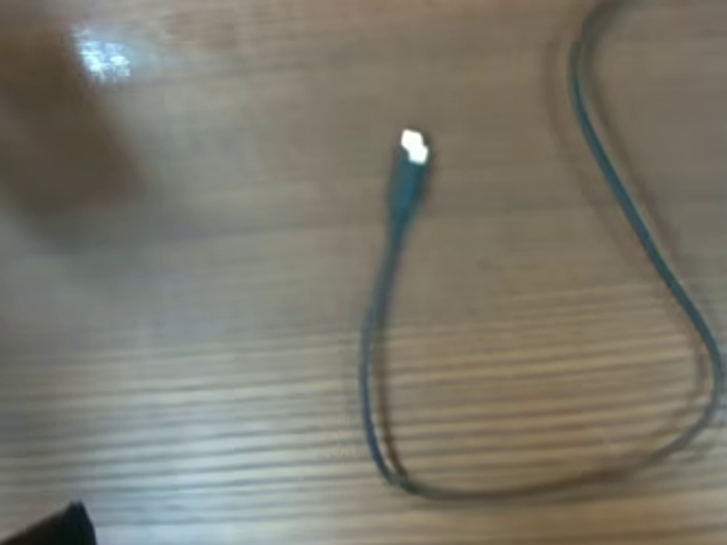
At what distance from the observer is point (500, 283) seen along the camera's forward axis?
297 millimetres

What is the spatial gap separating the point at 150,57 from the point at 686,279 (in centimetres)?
23.7

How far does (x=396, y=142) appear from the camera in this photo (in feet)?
0.94

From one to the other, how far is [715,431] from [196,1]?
0.936 feet

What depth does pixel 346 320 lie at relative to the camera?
31.1cm

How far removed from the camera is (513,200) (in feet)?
0.94

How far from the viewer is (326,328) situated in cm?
31.4

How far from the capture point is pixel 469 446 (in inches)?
12.62

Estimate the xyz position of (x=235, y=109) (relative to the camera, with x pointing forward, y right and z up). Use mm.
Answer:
(293, -51, 65)

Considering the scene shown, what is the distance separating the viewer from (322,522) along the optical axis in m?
0.34

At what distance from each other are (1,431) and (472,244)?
0.24m

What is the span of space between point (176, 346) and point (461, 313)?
129 millimetres

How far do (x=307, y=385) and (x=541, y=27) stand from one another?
0.596 ft

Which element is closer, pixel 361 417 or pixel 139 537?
pixel 361 417

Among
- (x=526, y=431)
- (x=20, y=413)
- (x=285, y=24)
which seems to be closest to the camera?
(x=285, y=24)

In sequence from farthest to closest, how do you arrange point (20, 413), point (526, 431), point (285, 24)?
point (20, 413) > point (526, 431) > point (285, 24)

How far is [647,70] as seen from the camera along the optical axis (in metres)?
0.27

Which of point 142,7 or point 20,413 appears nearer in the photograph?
point 142,7

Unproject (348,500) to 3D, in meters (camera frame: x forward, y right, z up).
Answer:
(0.337, -0.006, -0.109)

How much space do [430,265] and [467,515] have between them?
125 mm

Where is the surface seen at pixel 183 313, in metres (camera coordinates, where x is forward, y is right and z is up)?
(0.321, -0.078, -0.019)

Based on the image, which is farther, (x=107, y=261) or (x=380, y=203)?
(x=107, y=261)

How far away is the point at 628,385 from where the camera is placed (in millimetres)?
302
